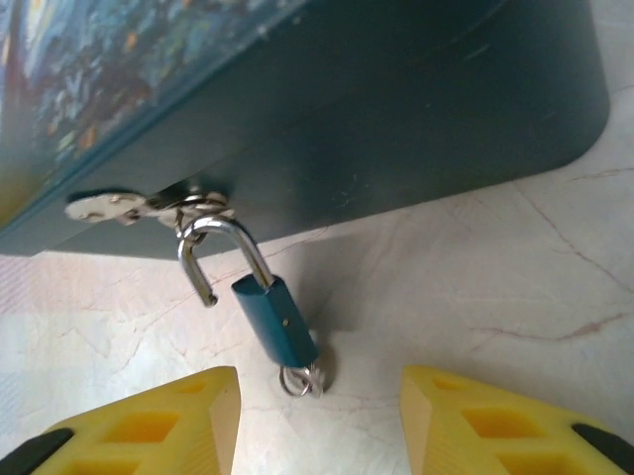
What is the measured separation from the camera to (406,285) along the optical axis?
0.343 feet

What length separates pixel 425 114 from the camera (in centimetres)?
5.9

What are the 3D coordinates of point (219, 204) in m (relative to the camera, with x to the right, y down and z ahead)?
(-0.022, -0.008, 0.093)

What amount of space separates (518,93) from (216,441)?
0.259 ft

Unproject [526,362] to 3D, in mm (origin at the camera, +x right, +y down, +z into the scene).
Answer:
(46, 27, 84)

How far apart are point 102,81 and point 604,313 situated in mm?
101

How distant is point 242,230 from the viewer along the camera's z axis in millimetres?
96

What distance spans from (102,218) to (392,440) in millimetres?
90

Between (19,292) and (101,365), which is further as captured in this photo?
(19,292)

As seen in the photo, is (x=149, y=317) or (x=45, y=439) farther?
(x=149, y=317)

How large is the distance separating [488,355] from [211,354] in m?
0.11

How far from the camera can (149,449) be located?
0.192ft

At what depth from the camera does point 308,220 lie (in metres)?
0.12

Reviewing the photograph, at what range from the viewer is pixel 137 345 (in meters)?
0.20

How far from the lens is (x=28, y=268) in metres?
0.36

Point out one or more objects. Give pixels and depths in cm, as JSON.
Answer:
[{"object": "hasp", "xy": [150, 205], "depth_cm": 8.5}, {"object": "padlock", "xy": [280, 322], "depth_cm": 10.1}, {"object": "key", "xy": [302, 377], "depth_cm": 12.0}, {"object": "tin box", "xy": [415, 109], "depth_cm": 5.8}, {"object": "marble-patterned table", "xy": [516, 297], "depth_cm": 8.6}]

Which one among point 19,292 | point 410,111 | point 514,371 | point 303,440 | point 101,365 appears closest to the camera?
point 410,111

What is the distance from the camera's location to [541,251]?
8.4 cm
